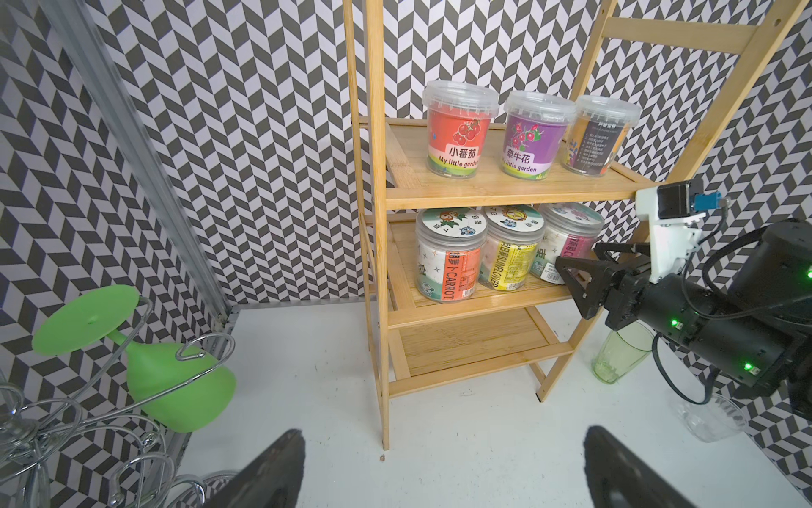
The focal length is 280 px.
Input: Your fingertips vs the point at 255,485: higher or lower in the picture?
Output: higher
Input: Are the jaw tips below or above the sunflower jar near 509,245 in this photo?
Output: below
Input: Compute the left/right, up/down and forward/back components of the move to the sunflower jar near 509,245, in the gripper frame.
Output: right: 9.2 centimeters, down: 3.6 centimeters and forward: 24.9 centimeters
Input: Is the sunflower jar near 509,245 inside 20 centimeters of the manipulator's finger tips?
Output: no
